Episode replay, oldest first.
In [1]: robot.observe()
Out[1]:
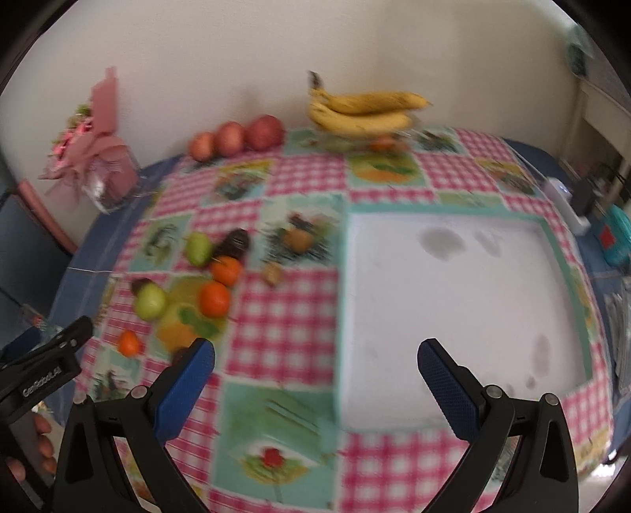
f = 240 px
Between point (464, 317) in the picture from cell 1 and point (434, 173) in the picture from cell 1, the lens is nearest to point (464, 317) in the picture from cell 1.
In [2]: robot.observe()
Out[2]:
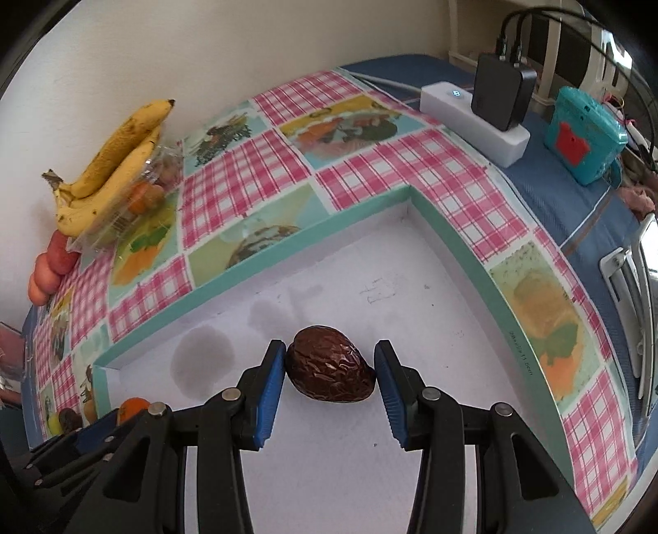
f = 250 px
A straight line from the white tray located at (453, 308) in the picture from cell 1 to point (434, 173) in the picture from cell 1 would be 22.1 cm long.
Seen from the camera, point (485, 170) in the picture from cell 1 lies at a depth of 31.9 cm.
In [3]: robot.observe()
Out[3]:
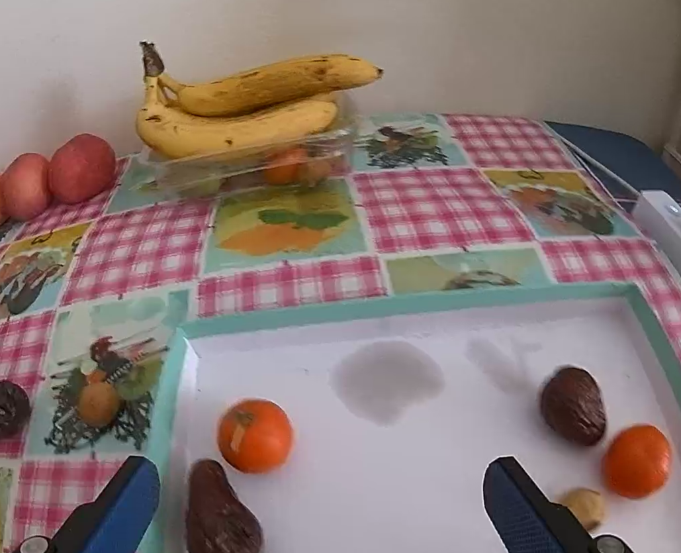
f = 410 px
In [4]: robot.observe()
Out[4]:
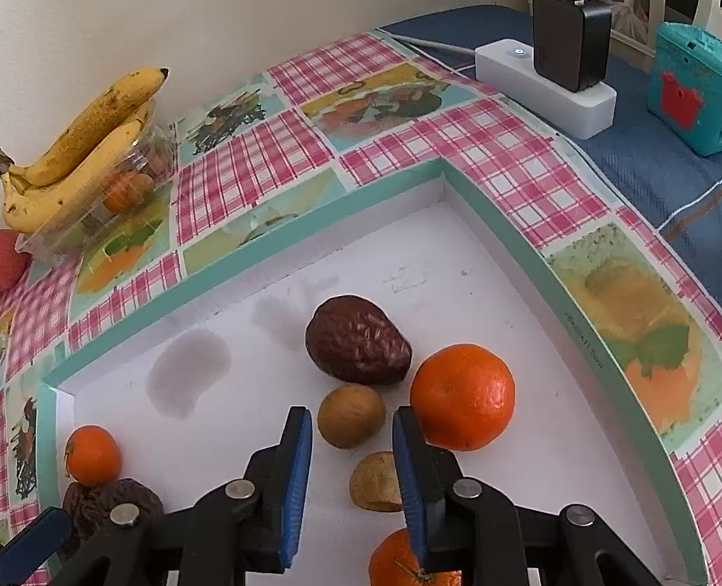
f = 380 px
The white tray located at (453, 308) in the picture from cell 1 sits 21.3 cm from the camera.
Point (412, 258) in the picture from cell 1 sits 25.3 cm from the camera.
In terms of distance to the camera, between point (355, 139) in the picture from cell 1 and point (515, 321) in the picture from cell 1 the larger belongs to point (355, 139) in the picture from cell 1.
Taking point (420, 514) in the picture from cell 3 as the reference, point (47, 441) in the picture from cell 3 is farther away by 3.0 cm.
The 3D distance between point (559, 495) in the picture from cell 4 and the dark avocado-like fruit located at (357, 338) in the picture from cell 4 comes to 10.4 cm.
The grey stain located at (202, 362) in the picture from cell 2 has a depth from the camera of 15.3 cm.
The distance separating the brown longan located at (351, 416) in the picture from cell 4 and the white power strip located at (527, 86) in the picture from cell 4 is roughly 25.3 cm.
